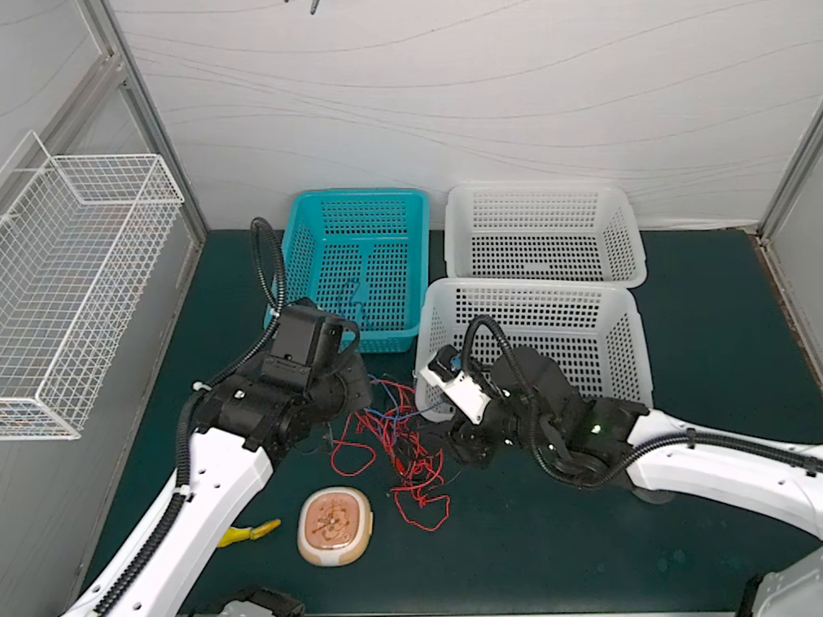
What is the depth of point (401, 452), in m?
0.902
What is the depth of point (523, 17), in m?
0.902
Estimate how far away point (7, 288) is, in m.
0.700
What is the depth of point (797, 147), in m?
1.132
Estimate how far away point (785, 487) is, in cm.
47.8
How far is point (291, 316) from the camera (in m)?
0.582
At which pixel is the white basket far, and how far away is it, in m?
(579, 234), 1.233 m
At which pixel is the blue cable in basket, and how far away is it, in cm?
(371, 295), 113.4 cm
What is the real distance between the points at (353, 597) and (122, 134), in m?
0.818
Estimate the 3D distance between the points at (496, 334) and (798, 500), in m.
0.278
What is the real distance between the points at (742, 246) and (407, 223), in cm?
70.1
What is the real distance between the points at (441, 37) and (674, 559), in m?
0.845
